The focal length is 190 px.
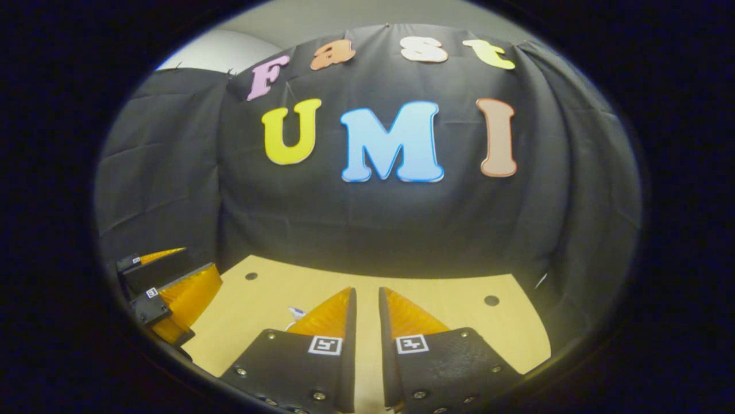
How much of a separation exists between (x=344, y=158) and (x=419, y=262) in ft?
1.613

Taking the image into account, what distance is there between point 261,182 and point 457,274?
0.901 m

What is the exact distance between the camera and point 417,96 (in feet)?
1.619

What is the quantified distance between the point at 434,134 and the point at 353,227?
0.451 metres

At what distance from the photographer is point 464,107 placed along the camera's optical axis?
0.464 meters

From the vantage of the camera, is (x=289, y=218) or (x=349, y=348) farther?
(x=289, y=218)

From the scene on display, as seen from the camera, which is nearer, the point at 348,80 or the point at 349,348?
the point at 349,348

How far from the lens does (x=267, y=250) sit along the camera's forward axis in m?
0.749

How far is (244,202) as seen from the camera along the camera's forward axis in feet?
2.294

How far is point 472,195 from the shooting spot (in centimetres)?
53.3

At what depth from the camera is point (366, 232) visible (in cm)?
64.6

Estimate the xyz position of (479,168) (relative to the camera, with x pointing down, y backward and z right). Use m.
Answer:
(-0.159, -0.503, 0.356)

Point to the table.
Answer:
(459, 313)

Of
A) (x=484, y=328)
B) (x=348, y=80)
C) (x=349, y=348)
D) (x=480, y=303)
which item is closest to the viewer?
(x=349, y=348)

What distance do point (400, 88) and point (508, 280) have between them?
2.893 ft

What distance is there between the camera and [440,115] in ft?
1.610

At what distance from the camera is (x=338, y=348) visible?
0.059m

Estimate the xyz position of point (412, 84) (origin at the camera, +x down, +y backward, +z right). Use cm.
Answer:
(-49.8, -48.3, 15.3)

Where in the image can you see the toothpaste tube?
(297, 312)
